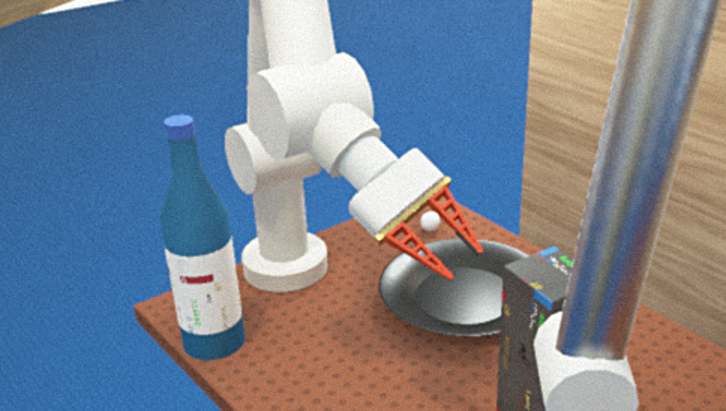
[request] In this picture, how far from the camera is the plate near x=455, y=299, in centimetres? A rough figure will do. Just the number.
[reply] 116
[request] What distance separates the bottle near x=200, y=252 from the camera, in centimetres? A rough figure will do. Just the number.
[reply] 101
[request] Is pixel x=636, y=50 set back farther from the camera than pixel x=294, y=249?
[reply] no
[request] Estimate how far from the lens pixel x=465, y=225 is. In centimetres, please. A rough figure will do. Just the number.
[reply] 84
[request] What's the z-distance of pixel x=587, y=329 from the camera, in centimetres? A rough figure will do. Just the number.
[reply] 68
